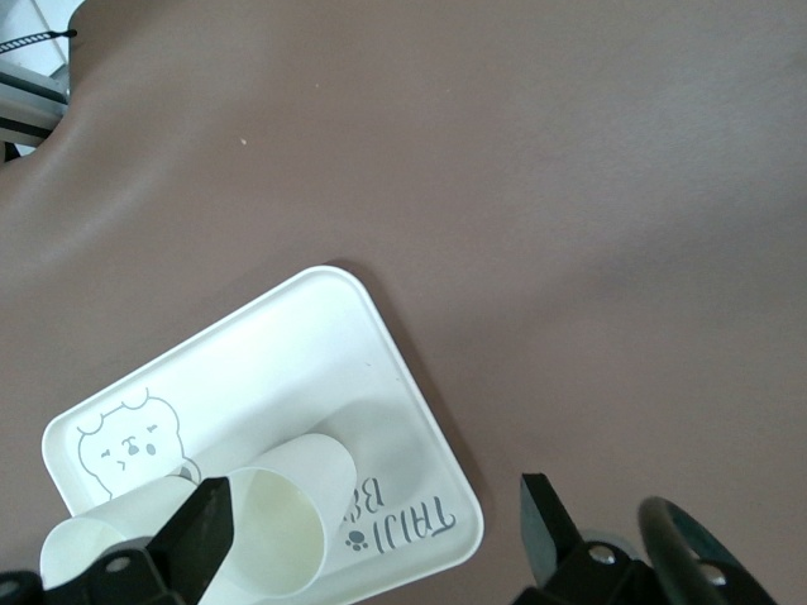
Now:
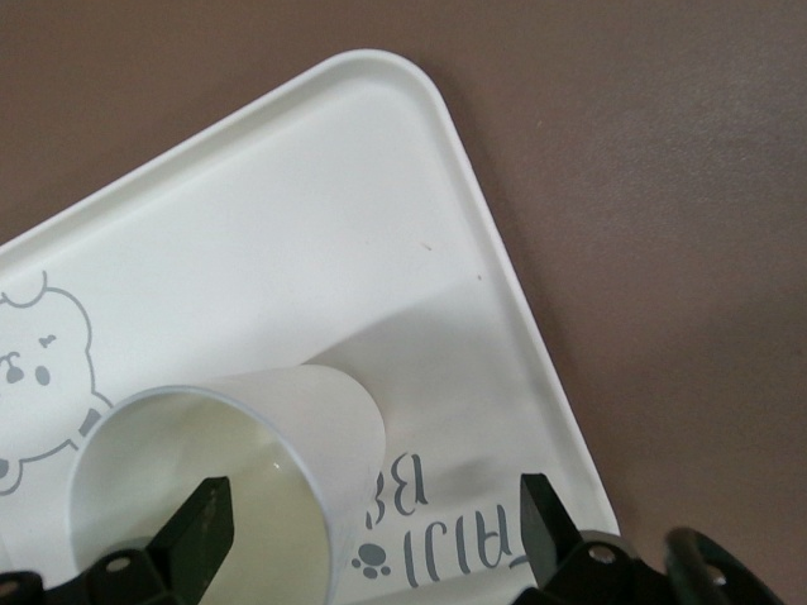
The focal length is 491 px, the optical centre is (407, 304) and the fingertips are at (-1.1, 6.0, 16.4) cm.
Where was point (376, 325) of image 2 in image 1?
[344, 408]
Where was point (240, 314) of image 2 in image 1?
[265, 405]
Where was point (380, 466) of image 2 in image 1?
[354, 486]
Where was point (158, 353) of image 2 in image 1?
[220, 431]
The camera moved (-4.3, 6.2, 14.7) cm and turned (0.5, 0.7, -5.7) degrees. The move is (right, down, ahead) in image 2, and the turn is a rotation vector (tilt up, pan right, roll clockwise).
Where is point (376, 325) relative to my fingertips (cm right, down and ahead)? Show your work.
Match in image 1: (344, 408)
Lens distortion: small
Corrected for the turn = (344, 408) rotated by (-0.5, -0.7, 5.7) degrees = (328, 406)
Shift in y = 406 - 325 = 81 px
Pixels from centre = 406 - 304 = 102 px
Depth = (focal length * move down - pixels from centre * move ahead) / shift = (491 * 6.2 - 102 * 14.7) / 81 = (3044.2 - 1499.4) / 81 = 1544.8 / 81 = 19.1 cm
Right of the camera = (x - centre x) * depth / focal length = (376 - 407) * 19.1 / 491 = -1.2 cm
Down from the camera = (y - centre y) * depth / focal length = (325 - 304) * 19.1 / 491 = 0.8 cm
Offset = (right, down, depth) - fingertips = (-1.2, 0.8, 19.1) - (-1.1, 6.0, 16.4) = (-0.1, -5.2, 2.7) cm
Between the fingers? no
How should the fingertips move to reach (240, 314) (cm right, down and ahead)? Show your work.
Match in image 1: (265, 405)
Lens distortion: small
Corrected for the turn = (265, 405) rotated by (-0.5, -0.7, 5.7) degrees = (249, 395)
Shift in y = 395 - 314 = 81 px
Pixels from centre = 395 - 304 = 91 px
Depth = (focal length * move down - pixels from centre * move ahead) / shift = (491 * 6.2 - 91 * 14.7) / 81 = (3044.2 - 1337.7) / 81 = 1706.5 / 81 = 21.1 cm
Right of the camera = (x - centre x) * depth / focal length = (240 - 407) * 21.1 / 491 = -7.2 cm
Down from the camera = (y - centre y) * depth / focal length = (314 - 304) * 21.1 / 491 = 0.4 cm
Offset = (right, down, depth) - fingertips = (-7.2, 0.4, 21.1) - (-1.1, 6.0, 16.4) = (-6.1, -5.6, 4.7) cm
Between the fingers? no
